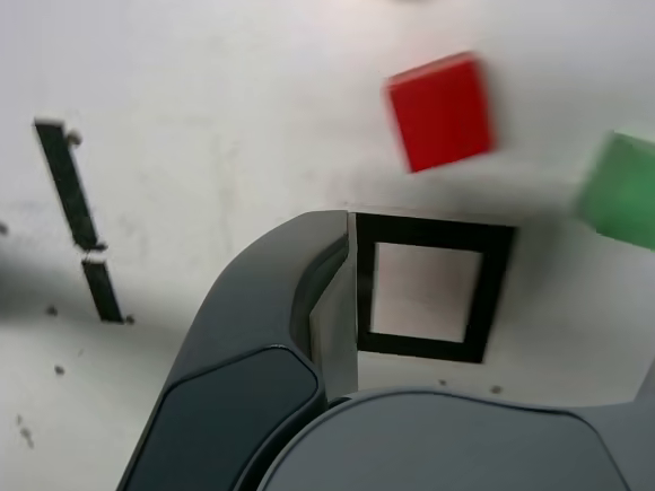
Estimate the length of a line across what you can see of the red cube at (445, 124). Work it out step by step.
Physical span ≈ 4.6 cm
Edge pixels: (428, 64), (456, 161)
Span in the image = √((456 - 428)² + (161 - 64)²) = 101 px
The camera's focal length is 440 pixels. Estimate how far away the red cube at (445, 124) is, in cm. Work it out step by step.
Distance from the camera = focal length × physical span / span in the image = 440 × 4.6 / 101 = 20.0 cm
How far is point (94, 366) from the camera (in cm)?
35.8
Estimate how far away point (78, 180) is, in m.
0.273
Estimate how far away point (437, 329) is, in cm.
29.8
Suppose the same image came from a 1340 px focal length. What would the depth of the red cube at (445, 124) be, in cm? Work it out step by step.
Distance from the camera = focal length × physical span / span in the image = 1340 × 4.6 / 101 = 61.0 cm
